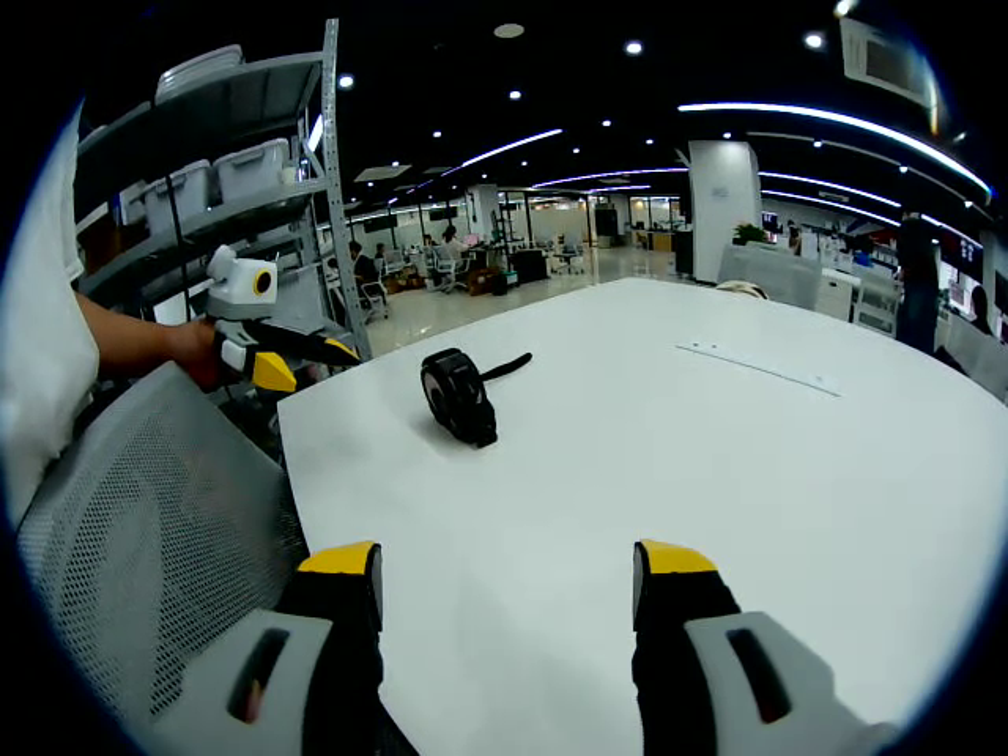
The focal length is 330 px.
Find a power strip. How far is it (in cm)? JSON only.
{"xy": [756, 366], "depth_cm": 41.3}
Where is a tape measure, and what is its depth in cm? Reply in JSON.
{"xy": [459, 394], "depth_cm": 32.2}
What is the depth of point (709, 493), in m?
0.23
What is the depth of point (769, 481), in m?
0.22
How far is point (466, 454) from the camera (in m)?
0.33
